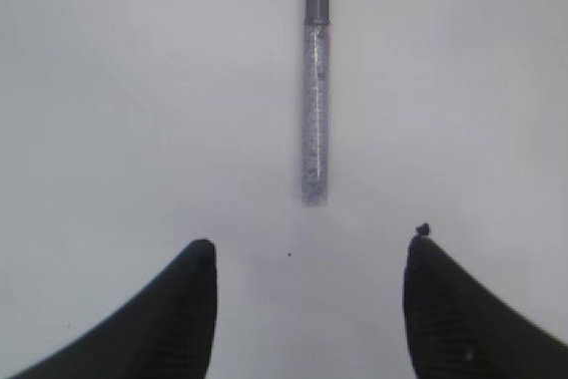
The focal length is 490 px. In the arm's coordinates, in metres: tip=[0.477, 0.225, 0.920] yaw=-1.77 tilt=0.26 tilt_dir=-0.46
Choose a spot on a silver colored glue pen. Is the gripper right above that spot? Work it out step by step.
Silver colored glue pen: at (316, 24)
Spot straight below the gripper: (289, 175)
Error right in the image ≈ 0.012 m
Error up in the image ≈ 0.080 m
Image right, in the arm's axes = (cos(yaw), sin(yaw)) = (cos(-1.77), sin(-1.77)) = (-0.198, -0.980)
Image up, in the arm's axes = (-sin(yaw), cos(yaw)) = (0.980, -0.198)
Move = error right × image right + error up × image up = 0.012 × (-0.198, -0.980) + 0.080 × (0.980, -0.198) = (0.076, -0.028) m
Target = tip + move = (0.477, 0.225) + (0.076, -0.028) = (0.553, 0.197) m
Length of the move = √(0.076² + (-0.028)²) = 0.081 m
Lined up (within 0.02 m)? 0.081 ≥ 0.02, so no
